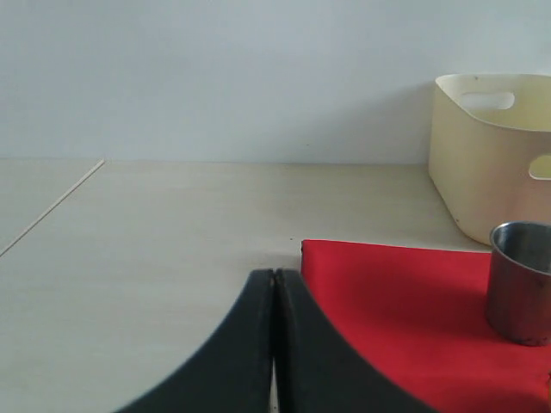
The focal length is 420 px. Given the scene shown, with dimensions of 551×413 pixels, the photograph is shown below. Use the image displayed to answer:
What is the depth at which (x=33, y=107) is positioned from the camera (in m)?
0.70

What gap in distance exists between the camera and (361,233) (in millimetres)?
513

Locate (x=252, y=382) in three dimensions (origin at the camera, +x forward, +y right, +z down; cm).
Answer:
(6.6, -0.3, 3.0)

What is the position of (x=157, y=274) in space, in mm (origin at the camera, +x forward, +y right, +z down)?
(455, -124, 93)

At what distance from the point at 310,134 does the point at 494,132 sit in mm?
300

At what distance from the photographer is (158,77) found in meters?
0.66

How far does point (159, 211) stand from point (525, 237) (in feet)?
1.39

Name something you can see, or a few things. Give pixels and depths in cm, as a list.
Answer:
- cup [521, 282]: 33.0 cm

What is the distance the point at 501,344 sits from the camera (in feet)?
1.16

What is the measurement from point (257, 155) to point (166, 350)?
398 mm

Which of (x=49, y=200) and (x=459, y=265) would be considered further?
(x=49, y=200)

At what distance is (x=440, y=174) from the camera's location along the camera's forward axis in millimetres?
593

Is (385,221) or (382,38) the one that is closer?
(385,221)

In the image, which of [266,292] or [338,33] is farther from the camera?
[338,33]

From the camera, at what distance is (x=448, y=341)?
0.36 m

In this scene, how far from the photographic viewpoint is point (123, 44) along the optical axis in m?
0.64

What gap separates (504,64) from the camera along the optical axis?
61.7cm

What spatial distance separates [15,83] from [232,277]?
513 mm
